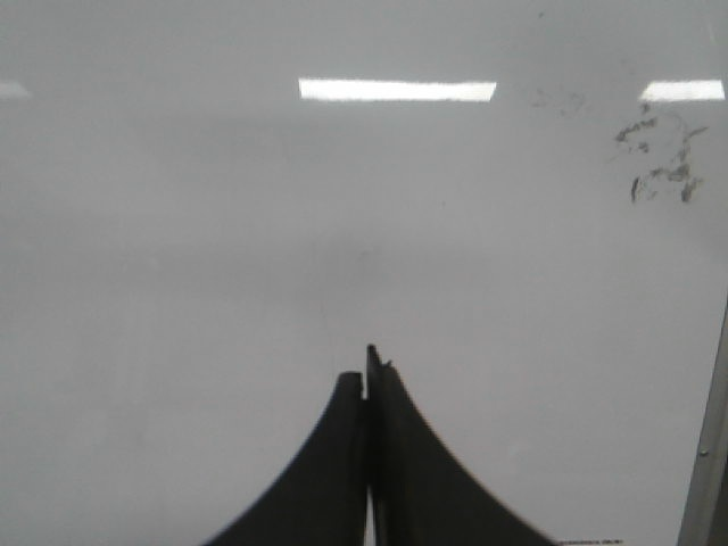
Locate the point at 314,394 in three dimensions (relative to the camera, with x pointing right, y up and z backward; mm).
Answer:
(-30, -86, -361)

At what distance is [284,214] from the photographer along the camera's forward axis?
32.7cm

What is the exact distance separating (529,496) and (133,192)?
1.061ft

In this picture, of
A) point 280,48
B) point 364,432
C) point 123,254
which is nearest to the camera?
point 364,432

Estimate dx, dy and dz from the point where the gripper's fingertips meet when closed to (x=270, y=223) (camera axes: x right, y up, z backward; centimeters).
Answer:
(-5.6, 5.3, -21.2)

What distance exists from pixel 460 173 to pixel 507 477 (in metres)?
0.209

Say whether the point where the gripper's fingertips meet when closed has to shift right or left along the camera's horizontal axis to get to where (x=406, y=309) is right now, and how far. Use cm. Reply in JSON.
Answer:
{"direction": "right", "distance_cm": 2.5}

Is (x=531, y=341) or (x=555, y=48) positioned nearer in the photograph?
(x=555, y=48)

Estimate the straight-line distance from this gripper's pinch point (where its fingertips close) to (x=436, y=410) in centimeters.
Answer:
26.1

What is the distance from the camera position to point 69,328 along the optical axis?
0.343 meters

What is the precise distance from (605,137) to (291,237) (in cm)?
18.8

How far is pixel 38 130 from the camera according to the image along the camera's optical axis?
0.311m

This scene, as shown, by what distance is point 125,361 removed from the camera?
35.0cm

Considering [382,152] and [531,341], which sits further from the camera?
[531,341]

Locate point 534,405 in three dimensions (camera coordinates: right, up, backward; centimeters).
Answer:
(11.2, -9.4, -36.5)

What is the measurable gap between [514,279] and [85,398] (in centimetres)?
27.8

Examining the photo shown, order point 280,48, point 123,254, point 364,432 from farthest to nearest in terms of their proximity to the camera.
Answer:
point 123,254 → point 280,48 → point 364,432

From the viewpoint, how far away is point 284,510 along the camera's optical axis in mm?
68

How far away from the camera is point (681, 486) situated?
1.258 ft

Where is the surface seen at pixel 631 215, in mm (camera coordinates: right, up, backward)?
(159, 26, -332)

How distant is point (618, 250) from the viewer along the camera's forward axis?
1.106ft

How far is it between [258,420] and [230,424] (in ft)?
0.061

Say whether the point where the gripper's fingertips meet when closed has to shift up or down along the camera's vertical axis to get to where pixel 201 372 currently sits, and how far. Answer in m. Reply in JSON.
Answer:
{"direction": "down", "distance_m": 0.039}

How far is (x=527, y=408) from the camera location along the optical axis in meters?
0.365

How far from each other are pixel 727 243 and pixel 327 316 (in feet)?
0.800

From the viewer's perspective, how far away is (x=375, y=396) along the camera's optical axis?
101 millimetres

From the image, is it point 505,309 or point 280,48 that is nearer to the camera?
point 280,48
